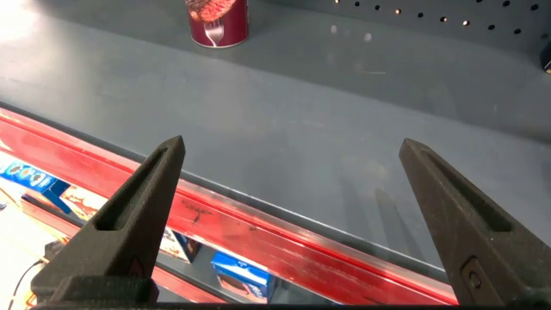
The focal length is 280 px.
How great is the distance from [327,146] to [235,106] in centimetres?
8.4

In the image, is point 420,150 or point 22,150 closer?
point 420,150

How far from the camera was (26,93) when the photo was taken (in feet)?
0.782

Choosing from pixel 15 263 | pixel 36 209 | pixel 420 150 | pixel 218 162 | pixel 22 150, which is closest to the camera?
pixel 420 150

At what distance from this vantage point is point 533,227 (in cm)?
16.6

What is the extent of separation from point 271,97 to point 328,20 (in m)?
0.166

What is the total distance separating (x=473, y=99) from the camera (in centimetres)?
24.5

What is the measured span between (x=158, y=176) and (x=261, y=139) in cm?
12.2

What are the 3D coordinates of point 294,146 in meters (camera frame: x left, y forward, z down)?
(-0.015, 0.205, -0.006)

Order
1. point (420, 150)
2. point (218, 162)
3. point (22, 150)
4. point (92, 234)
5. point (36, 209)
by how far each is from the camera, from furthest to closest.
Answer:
point (36, 209)
point (22, 150)
point (218, 162)
point (420, 150)
point (92, 234)

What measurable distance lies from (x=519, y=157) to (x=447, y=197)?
16.7 centimetres

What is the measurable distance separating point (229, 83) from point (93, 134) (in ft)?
0.380

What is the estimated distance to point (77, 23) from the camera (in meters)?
0.320

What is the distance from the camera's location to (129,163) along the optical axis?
194 mm

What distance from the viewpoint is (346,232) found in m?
0.164

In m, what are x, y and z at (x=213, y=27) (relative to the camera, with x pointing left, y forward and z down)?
(0.060, 0.277, -0.125)

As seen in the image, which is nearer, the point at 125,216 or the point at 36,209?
the point at 125,216

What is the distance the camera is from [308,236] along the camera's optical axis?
16.3cm

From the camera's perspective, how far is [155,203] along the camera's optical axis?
0.089 m

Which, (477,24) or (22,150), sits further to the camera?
(477,24)

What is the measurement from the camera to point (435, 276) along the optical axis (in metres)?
0.149

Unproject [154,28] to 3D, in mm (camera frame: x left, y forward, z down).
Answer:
(135, 315, -142)

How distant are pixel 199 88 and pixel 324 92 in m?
0.110
